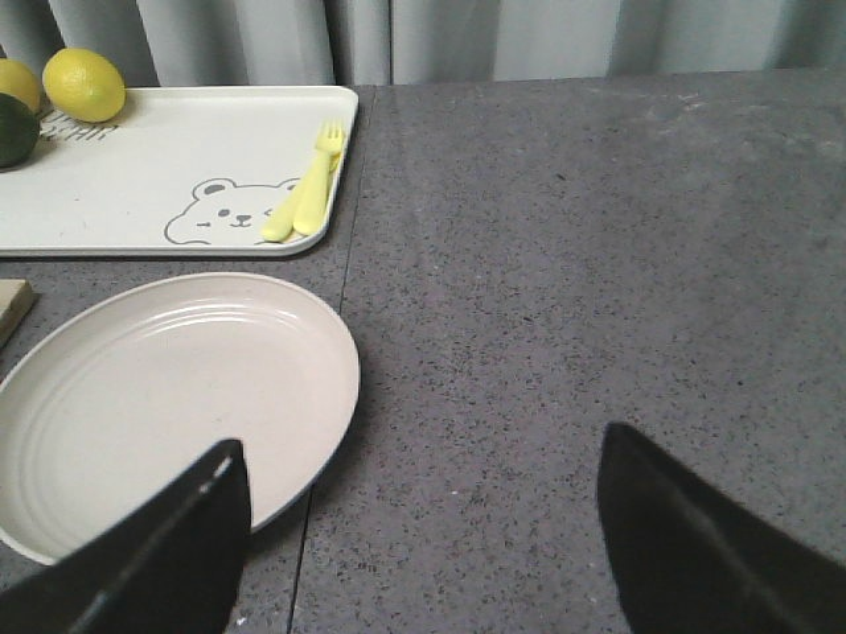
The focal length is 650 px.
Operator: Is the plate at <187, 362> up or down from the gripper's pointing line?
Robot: Move down.
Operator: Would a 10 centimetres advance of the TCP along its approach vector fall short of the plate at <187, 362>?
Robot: Yes
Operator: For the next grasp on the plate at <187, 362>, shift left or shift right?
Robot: The answer is left.
